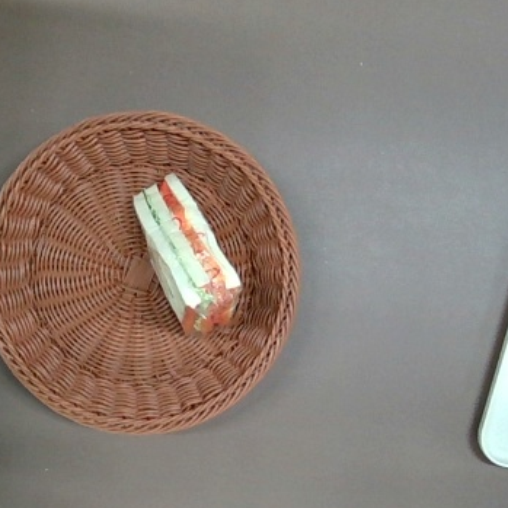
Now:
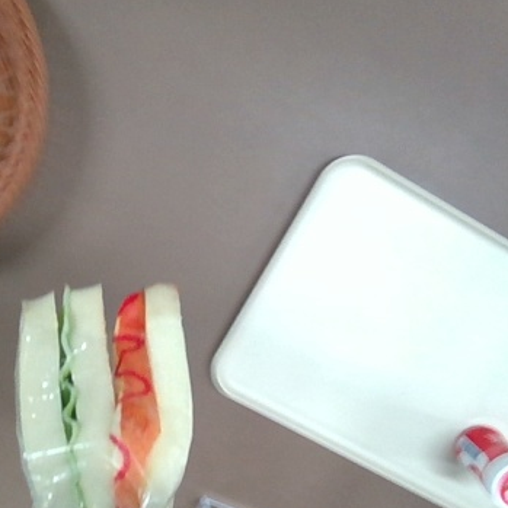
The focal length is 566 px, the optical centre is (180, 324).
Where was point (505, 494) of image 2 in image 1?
out of view
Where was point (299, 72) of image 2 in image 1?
[487, 160]
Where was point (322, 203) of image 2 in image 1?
out of view
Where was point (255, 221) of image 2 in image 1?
[482, 299]
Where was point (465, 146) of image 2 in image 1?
out of view
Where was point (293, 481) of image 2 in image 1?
out of view
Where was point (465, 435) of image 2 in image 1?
out of view
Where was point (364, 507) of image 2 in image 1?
out of view
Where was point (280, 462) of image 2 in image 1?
out of view
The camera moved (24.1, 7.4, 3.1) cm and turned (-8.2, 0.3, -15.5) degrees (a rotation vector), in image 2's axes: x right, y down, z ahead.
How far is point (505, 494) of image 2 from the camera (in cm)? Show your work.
Same point in image 1: out of view, so can't triangulate
Estimated depth ≈ 52.6 cm
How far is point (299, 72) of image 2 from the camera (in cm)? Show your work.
Same point in image 1: (487, 160)
Lens distortion: small
Corrected for the turn = (487, 160) rotated by (8.2, -0.3, 15.5) degrees = (541, 163)
Shift in x = 541 − 299 = 242 px
Pixels from centre = 541 − 180 = 361 px
Depth = (focal length × move right − pixels from centre × move ahead) / shift = (566 × 24.1 − 361 × 3.1) / 242 = (13640.6 − 1119.1) / 242 = 12521.5 / 242 = 51.7 cm
